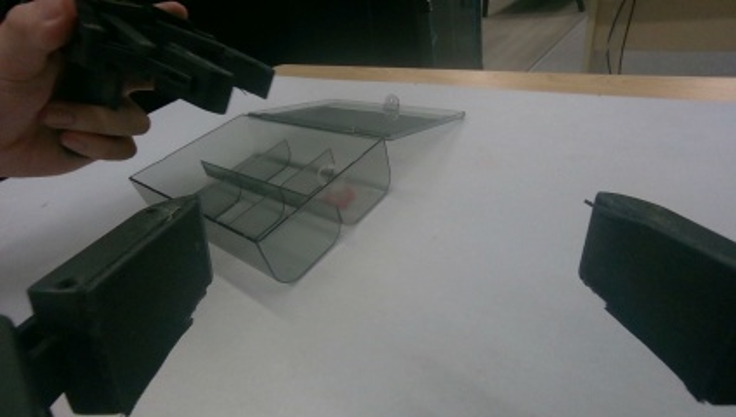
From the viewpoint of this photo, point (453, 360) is 18 centimetres away.
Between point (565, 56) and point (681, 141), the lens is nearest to point (681, 141).
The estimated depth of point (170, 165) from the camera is 33 centimetres.
